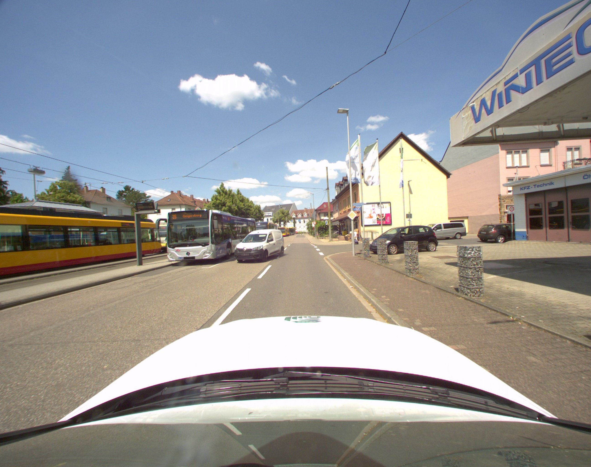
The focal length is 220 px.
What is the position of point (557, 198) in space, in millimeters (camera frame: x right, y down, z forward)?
(15271, -1947, 13086)

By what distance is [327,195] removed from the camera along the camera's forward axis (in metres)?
30.2

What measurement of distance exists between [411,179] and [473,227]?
14202 mm

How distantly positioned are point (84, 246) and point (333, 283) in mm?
15713

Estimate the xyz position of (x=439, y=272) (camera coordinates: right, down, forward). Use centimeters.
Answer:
(430, 123, 678)

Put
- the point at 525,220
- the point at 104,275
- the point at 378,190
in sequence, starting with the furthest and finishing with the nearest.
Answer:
the point at 378,190 → the point at 525,220 → the point at 104,275

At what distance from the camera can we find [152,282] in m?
7.52

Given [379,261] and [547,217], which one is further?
[547,217]

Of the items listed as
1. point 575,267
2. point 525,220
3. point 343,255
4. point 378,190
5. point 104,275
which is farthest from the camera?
point 378,190

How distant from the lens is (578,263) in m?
6.76

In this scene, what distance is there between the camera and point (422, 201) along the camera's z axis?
27.6m

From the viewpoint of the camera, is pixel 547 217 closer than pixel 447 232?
Yes

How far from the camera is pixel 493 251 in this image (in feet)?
35.7

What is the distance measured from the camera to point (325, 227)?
41.3m

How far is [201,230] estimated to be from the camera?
47.2 feet

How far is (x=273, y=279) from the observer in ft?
24.2

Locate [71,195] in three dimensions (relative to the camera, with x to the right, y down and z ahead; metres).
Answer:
(-45.72, -7.17, 44.41)

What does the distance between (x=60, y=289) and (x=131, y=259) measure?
11.4m

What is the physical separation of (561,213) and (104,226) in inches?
1125

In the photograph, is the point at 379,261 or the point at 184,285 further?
the point at 379,261

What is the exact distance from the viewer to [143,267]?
35.2 ft

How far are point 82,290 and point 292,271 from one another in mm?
6773

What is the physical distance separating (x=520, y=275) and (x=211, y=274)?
31.6 feet
